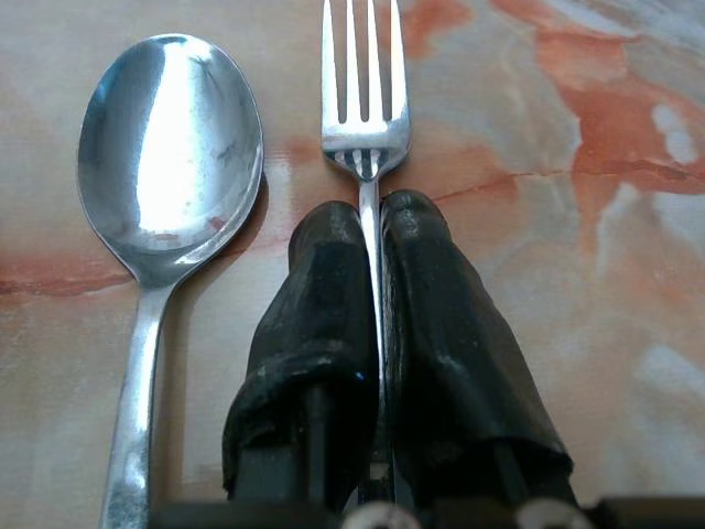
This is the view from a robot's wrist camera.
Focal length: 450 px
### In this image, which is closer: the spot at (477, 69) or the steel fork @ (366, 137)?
The steel fork @ (366, 137), it seems.

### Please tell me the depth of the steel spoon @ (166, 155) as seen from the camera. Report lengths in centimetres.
Estimated at 10.7 centimetres.

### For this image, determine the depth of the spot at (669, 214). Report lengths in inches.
Approximately 4.5 inches.

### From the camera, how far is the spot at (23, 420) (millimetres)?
Roughly 82 millimetres from the viewpoint.

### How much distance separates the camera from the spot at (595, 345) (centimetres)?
Around 9.8 centimetres.

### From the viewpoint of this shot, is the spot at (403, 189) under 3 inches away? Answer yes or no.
No.

